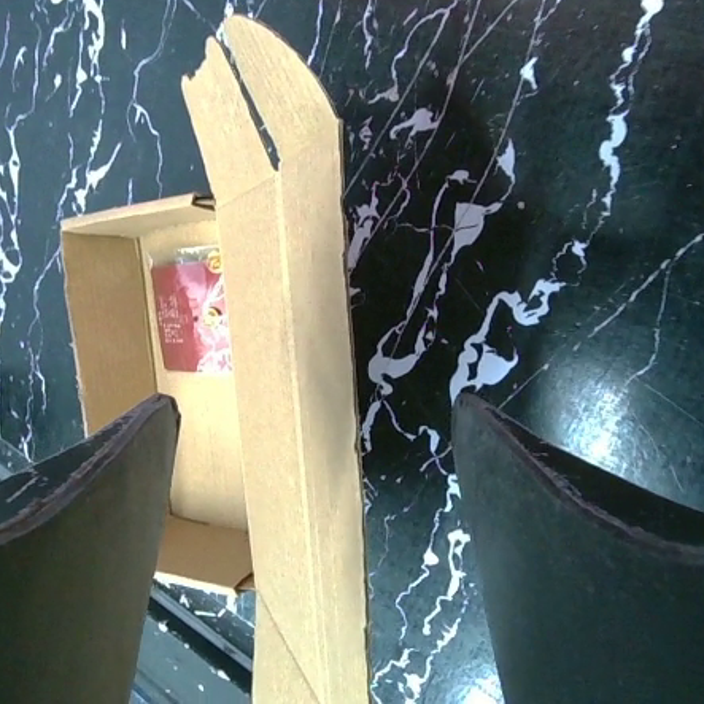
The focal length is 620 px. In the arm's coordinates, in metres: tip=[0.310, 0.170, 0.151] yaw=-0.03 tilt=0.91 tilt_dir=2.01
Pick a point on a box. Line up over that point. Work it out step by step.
Box: pixel (266, 498)
Going straight down, the gripper lands at: (346, 399)
Offset right in the picture ~ -0.059 m
Offset up in the picture ~ -0.051 m
Picture right, in the arm's axes = (cos(yaw), sin(yaw)) = (cos(-0.03), sin(-0.03)) = (1.000, -0.030)
Picture up, in the arm's axes = (-sin(yaw), cos(yaw)) = (0.030, 1.000)
Move = offset right * picture right + offset up * picture up = -0.059 * (1.000, -0.030) + (-0.051) * (0.030, 1.000) = (-0.061, -0.049) m
New position = tip + move = (0.310, 0.170) + (-0.061, -0.049) = (0.249, 0.121) m
Length of the move = sqrt((-0.061)**2 + (-0.049)**2) = 0.078 m
Lined up before the move (within 0.02 m)? 0.078 >= 0.02, so no
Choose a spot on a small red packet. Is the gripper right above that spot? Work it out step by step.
Small red packet: pixel (188, 286)
Going straight down, the gripper lands at: (346, 399)
Offset right in the picture ~ -0.158 m
Offset up in the picture ~ 0.026 m
Picture right, in the arm's axes = (cos(yaw), sin(yaw)) = (cos(-0.03), sin(-0.03)) = (1.000, -0.030)
Picture up, in the arm's axes = (-sin(yaw), cos(yaw)) = (0.030, 1.000)
Move = offset right * picture right + offset up * picture up = -0.158 * (1.000, -0.030) + 0.026 * (0.030, 1.000) = (-0.157, 0.031) m
New position = tip + move = (0.310, 0.170) + (-0.157, 0.031) = (0.153, 0.201) m
Length of the move = sqrt((-0.157)**2 + 0.031**2) = 0.160 m
Lined up (within 0.02 m)? 0.160 >= 0.02, so no
